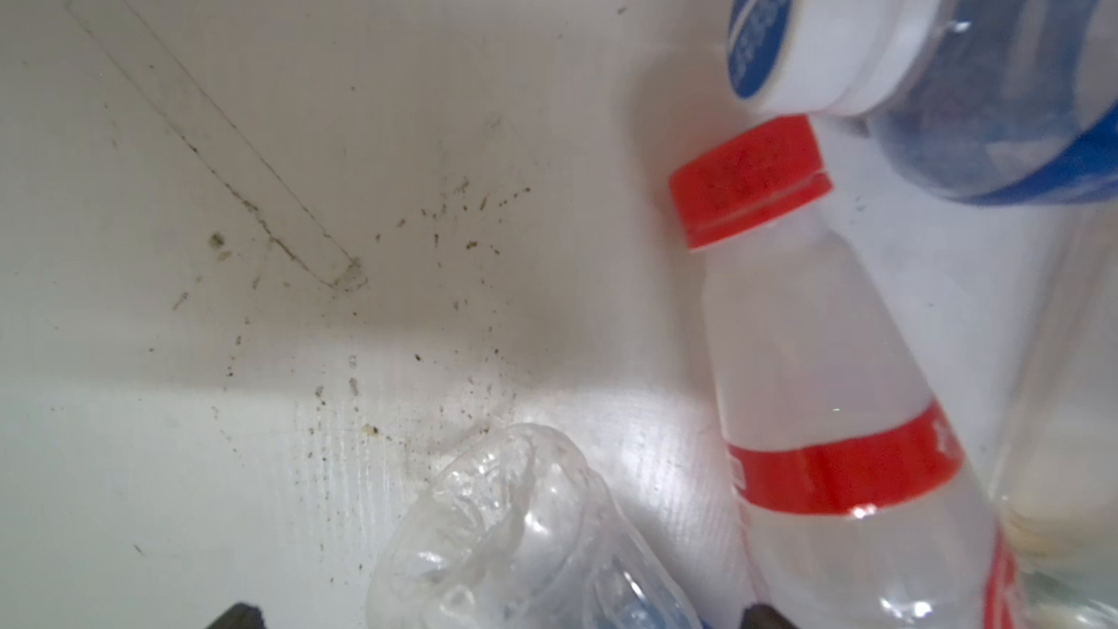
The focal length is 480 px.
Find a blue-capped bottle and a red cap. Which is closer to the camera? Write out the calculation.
Blue-capped bottle: at (1007, 45), depth: about 7.3 cm
Red cap: at (757, 177), depth: about 9.5 cm
Comparison: 7.3 < 9.5
Answer: blue-capped bottle
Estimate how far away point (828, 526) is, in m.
0.10
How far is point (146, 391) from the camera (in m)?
0.14
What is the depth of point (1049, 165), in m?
0.08
